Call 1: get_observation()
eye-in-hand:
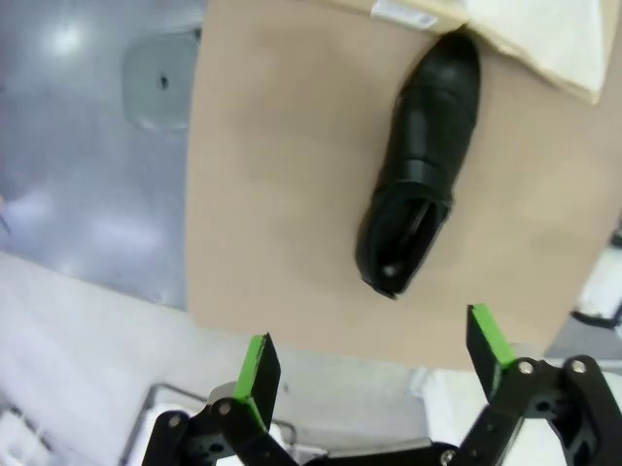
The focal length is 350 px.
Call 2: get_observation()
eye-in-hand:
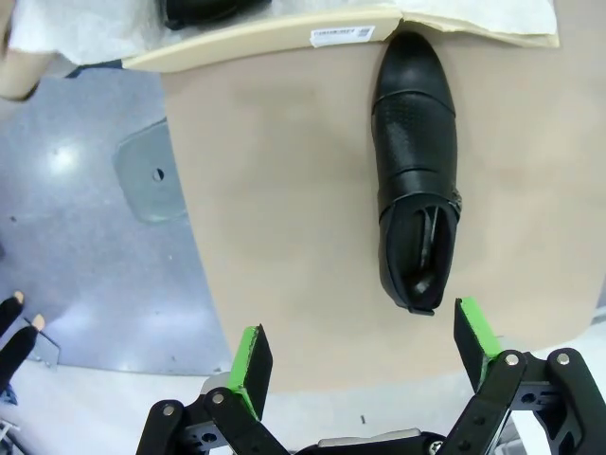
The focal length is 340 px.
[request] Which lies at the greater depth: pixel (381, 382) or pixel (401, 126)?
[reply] pixel (381, 382)
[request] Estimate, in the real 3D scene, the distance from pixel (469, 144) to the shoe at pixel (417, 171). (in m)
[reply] 0.12
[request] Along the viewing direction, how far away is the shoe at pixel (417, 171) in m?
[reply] 0.28
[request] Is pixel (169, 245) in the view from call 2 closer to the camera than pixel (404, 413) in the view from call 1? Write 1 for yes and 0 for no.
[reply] 1
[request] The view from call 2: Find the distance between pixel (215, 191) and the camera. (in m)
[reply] 0.38
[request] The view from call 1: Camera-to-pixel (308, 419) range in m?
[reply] 2.10
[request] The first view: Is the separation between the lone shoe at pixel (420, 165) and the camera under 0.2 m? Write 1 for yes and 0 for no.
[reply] 0
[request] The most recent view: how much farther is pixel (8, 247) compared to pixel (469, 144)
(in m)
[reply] 1.12
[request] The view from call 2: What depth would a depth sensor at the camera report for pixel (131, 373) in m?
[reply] 1.73
